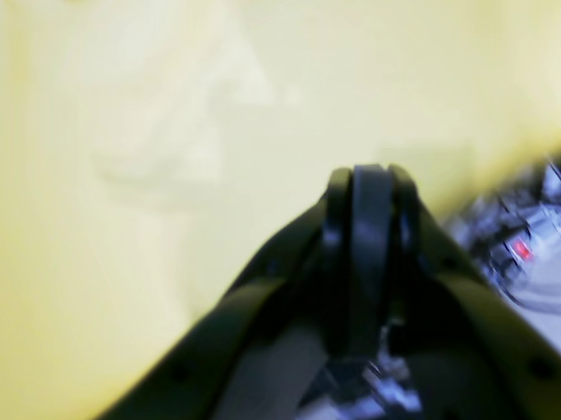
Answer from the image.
In the real scene, the spot at pixel (x=16, y=388) and the spot at pixel (x=20, y=284) are separated by 0.061 m, point to point.
As the crow flies, the spot at pixel (x=34, y=189) to the spot at pixel (x=449, y=29) is 0.218 m.
Along the camera's viewing axis, the spot at pixel (x=20, y=284) is 0.268 m out.
Taking depth into account, the spot at pixel (x=6, y=61) and the spot at pixel (x=269, y=192) are 0.159 m apart.
The spot at pixel (x=269, y=192) sits 0.199 m from the camera.
